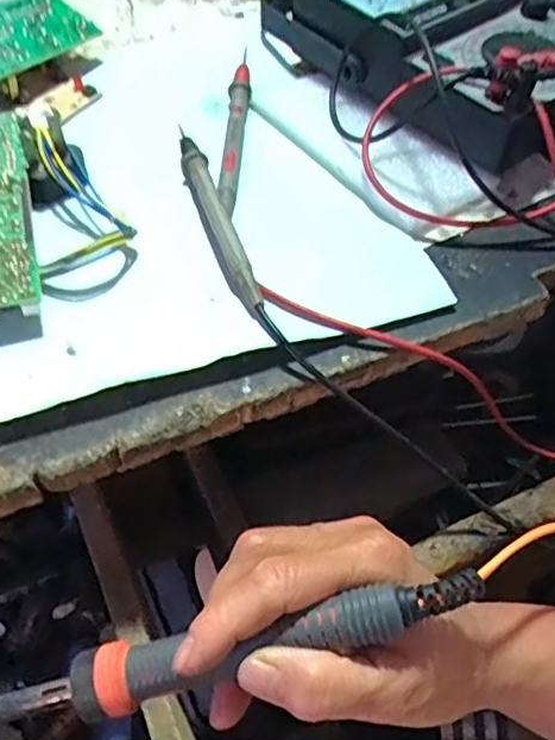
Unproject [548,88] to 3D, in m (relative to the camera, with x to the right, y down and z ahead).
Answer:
(0.138, -0.142, 0.353)

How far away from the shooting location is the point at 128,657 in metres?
0.24

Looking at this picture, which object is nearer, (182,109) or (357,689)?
(357,689)

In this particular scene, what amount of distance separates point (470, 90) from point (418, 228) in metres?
0.07

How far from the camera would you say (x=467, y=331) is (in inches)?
12.54

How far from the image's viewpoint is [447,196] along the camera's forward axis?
35.3cm

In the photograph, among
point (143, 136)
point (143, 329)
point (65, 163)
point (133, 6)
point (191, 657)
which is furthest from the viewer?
point (133, 6)

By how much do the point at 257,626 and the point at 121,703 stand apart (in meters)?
0.06

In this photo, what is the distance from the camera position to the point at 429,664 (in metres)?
0.24

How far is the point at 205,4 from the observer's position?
450mm

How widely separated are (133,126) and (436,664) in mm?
317

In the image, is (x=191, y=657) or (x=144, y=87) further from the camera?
(x=144, y=87)

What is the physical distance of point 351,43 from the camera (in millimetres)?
379

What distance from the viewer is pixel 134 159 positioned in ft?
1.23

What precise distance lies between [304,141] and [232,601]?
0.842ft

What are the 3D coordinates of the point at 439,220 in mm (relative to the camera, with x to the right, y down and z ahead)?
(79, -73, 338)

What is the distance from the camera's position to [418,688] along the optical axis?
0.773ft

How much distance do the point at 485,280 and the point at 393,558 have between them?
0.15 meters

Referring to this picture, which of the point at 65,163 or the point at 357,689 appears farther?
the point at 65,163

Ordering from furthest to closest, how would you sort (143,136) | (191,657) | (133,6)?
(133,6) > (143,136) > (191,657)

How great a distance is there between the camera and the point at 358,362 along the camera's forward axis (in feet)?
0.99

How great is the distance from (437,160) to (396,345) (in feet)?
0.40

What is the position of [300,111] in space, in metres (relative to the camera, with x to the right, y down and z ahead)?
(0.013, -0.143, 0.392)
